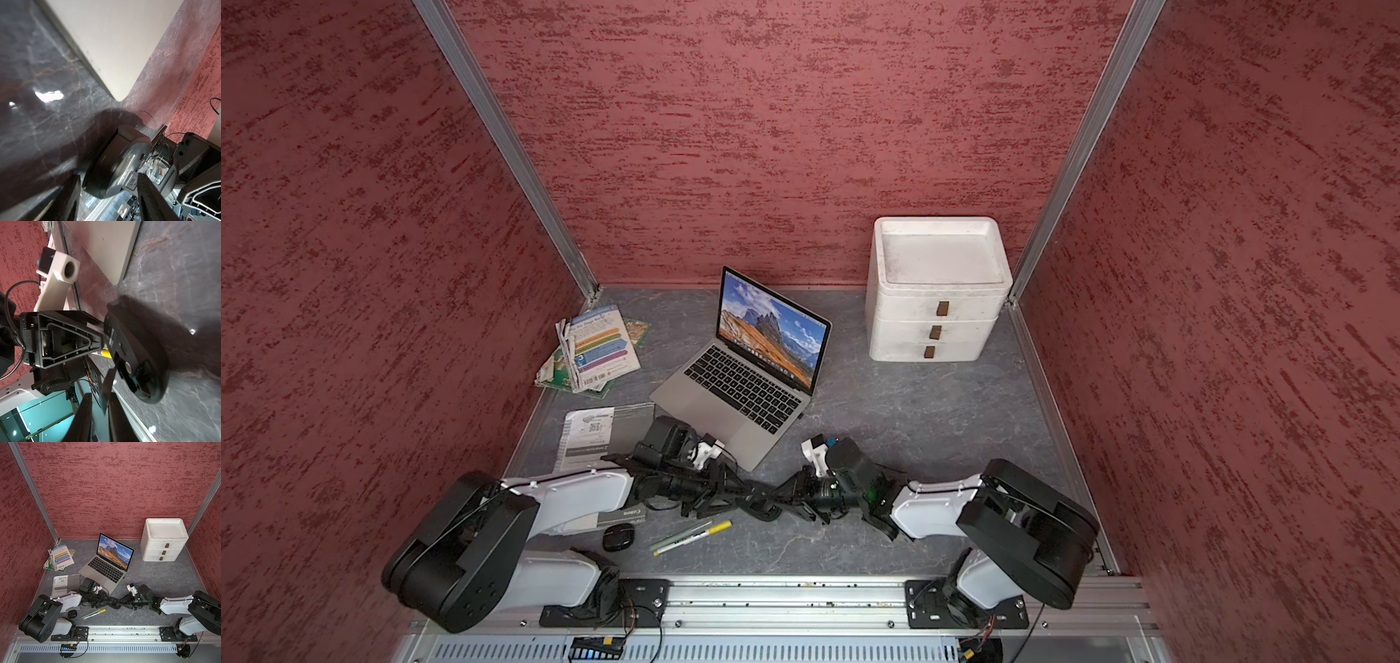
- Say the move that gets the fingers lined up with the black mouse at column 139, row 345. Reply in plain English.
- Move 32 mm right and 32 mm up to align with the black mouse at column 139, row 345.
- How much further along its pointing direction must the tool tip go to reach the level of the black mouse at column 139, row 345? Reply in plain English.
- The black mouse at column 139, row 345: 21 mm.
